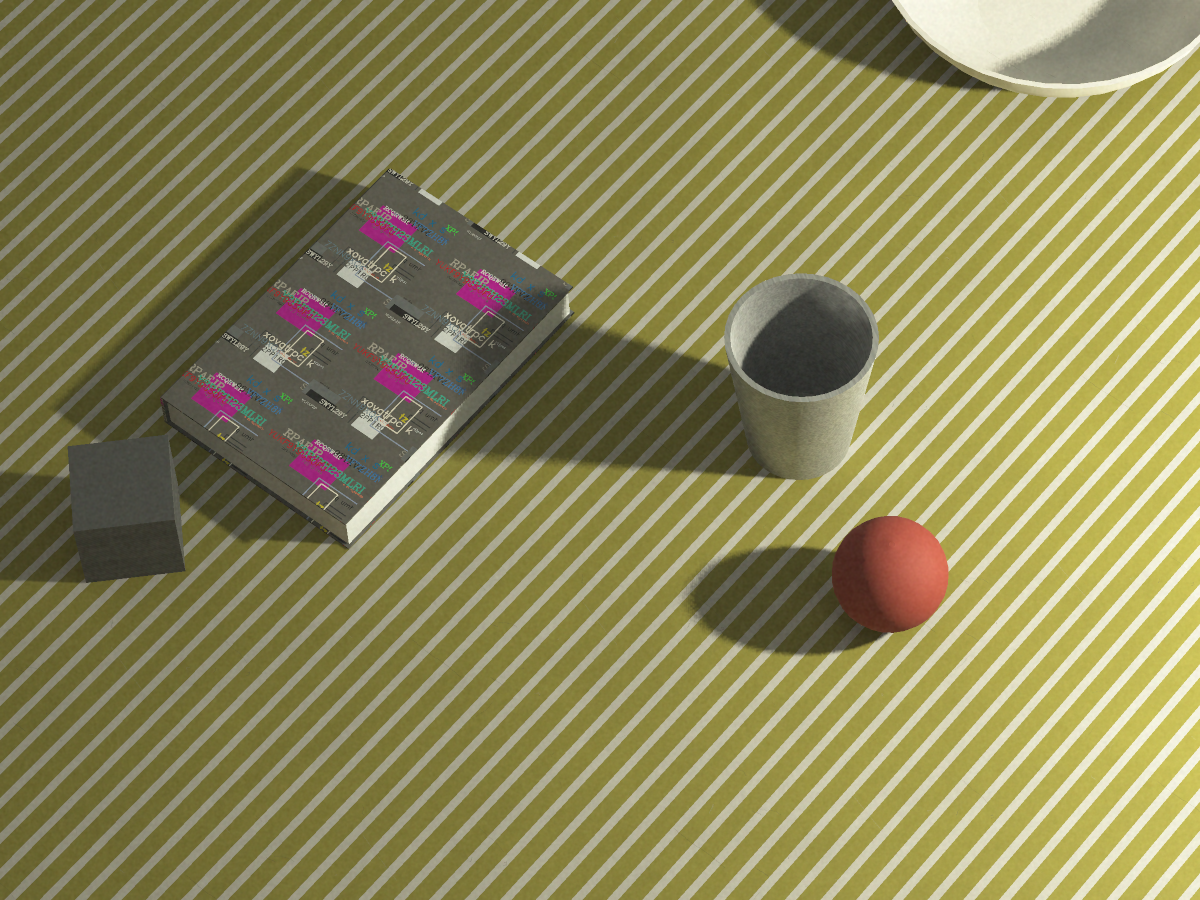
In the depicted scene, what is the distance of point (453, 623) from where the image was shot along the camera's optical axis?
2103 mm

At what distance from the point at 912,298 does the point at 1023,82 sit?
4.93 inches

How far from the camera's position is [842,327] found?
2114mm

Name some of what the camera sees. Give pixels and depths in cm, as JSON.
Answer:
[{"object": "ball", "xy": [890, 574], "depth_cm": 205.0}, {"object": "book", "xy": [368, 357], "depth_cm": 215.8}]

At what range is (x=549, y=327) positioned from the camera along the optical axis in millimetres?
2186

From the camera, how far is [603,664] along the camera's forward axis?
208.8 centimetres

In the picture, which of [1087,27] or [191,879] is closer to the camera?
[191,879]

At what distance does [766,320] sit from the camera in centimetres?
211.6

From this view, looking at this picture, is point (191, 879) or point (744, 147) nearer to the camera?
point (191, 879)

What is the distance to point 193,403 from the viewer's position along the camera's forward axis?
214.6 cm

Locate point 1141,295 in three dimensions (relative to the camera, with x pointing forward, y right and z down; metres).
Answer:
(2.196, 0.278, -0.079)

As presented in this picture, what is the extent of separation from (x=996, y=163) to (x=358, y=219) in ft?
1.102

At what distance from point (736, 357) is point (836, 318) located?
0.179 ft

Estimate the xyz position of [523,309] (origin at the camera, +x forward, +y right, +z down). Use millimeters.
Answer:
(2172, -39, -71)

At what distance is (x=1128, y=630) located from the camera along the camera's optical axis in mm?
2091

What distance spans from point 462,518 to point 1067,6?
0.447 meters

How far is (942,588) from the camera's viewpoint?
2.066 m

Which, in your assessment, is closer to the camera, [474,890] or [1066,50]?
[474,890]
